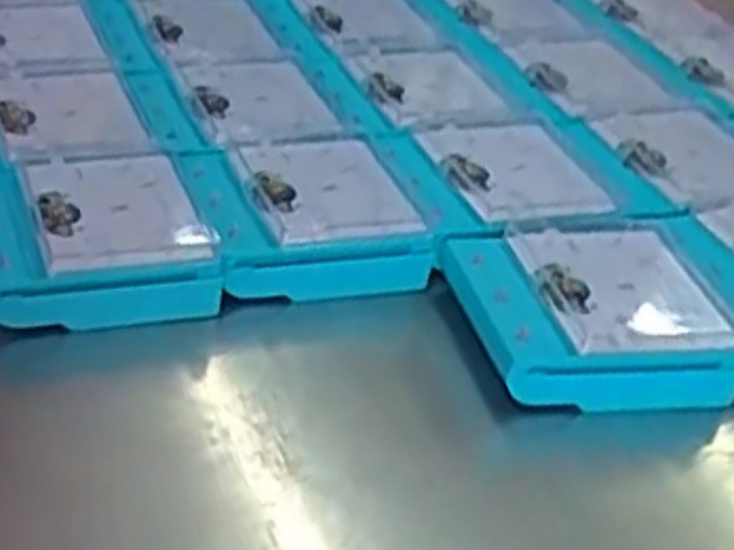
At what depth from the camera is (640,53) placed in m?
0.841

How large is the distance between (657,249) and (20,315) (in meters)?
0.321

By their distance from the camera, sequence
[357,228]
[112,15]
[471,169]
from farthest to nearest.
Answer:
[112,15], [471,169], [357,228]

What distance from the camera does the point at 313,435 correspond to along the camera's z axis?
526 mm

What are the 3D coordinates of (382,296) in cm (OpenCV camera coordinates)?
(0.7, 1.1, 62.0)

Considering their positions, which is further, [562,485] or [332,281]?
[332,281]

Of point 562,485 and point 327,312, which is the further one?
point 327,312

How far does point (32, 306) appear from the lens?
1.754 ft

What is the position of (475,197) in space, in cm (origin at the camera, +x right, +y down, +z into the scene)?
(5.5, -4.1, 64.6)

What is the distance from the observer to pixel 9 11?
2.470 feet

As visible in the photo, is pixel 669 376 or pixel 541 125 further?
pixel 541 125

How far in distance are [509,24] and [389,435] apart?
389 mm

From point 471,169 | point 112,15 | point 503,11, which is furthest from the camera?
point 503,11

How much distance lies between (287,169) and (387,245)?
0.075m

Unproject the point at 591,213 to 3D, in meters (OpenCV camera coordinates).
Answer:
(0.113, -0.031, 0.643)

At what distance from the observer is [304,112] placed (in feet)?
2.270

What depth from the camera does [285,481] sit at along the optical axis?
0.490 meters

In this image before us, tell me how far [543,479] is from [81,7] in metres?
0.430

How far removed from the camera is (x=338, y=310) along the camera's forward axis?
0.610 metres

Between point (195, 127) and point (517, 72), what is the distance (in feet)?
0.738

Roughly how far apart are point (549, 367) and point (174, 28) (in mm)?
361

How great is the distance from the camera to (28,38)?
719 mm

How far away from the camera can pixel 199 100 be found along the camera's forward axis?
68.4 centimetres
